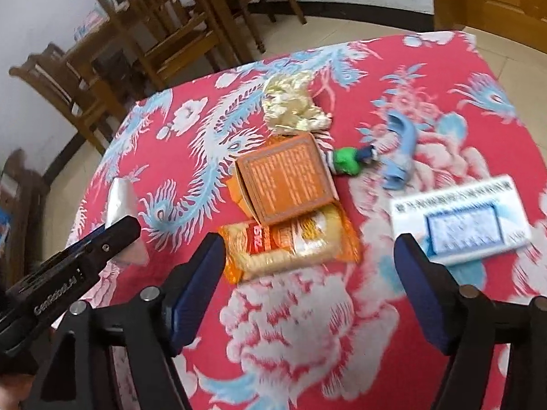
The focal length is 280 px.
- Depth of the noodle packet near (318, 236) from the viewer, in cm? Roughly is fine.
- The noodle packet near (318, 236) sits about 17 centimeters away.
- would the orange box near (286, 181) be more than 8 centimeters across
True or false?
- false
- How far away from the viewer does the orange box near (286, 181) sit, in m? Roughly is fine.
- It's about 0.16 meters away.
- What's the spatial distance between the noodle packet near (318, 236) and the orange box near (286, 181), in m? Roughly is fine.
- Looks like 0.04 meters.
